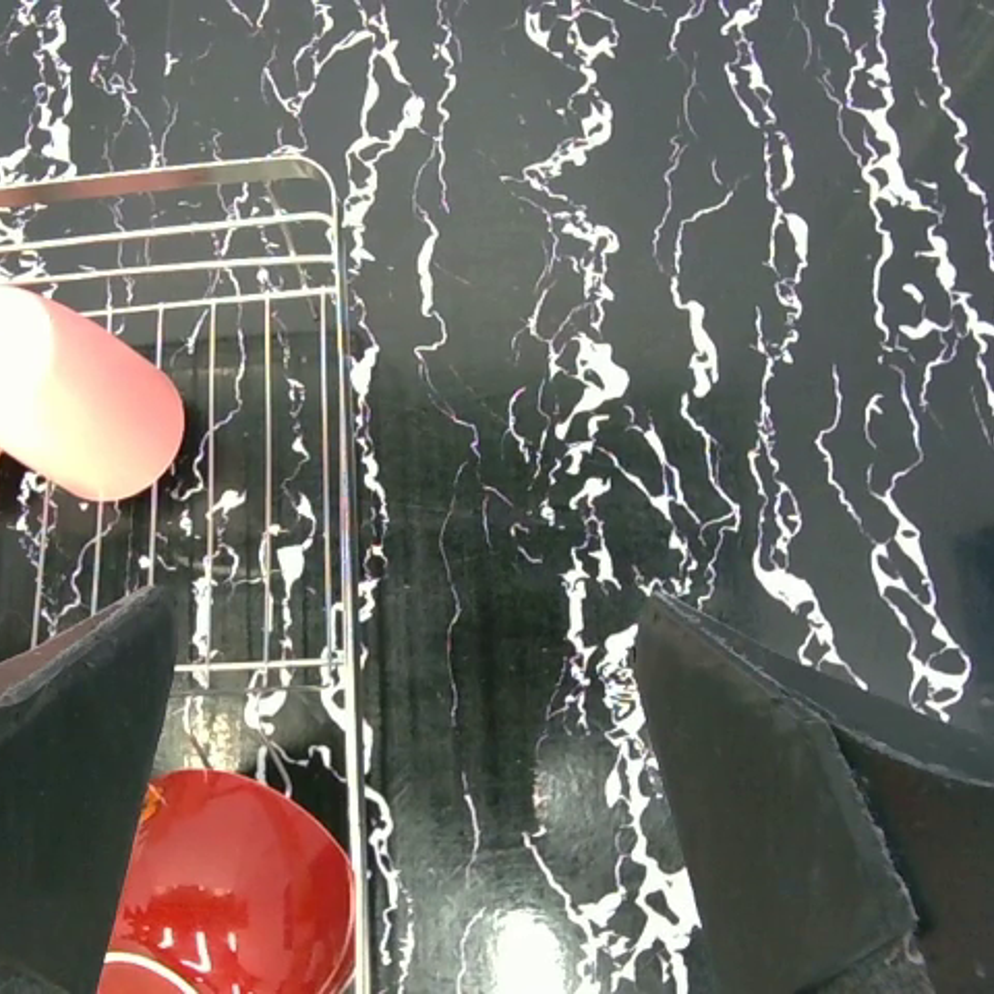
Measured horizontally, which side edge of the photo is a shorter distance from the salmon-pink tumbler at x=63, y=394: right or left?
left
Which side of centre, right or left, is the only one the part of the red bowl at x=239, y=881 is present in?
left
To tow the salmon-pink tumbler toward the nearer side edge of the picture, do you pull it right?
no
